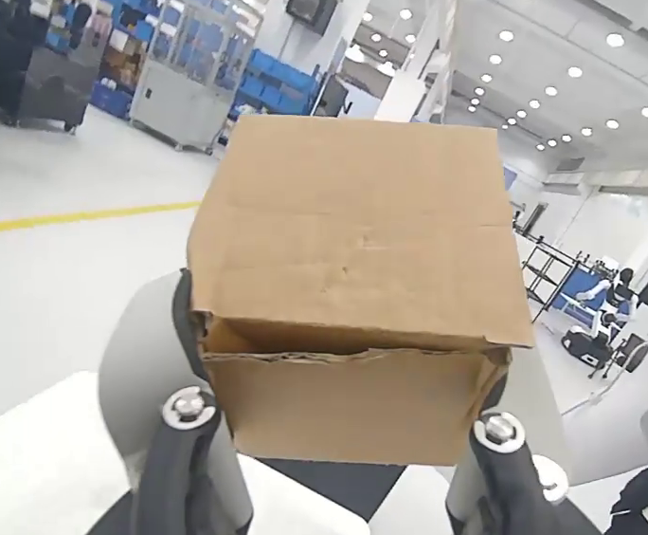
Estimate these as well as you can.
The photo places the point at x=569, y=369 at a depth of 17 ft.
Comparing the point at x=517, y=93 and the point at x=74, y=143, the more distant object is the point at x=517, y=93.
Straight-line distance, the point at x=578, y=341 to the point at x=74, y=143: 21 ft.
The vector from the point at x=565, y=217 to the point at x=30, y=187 has a length of 26 ft.
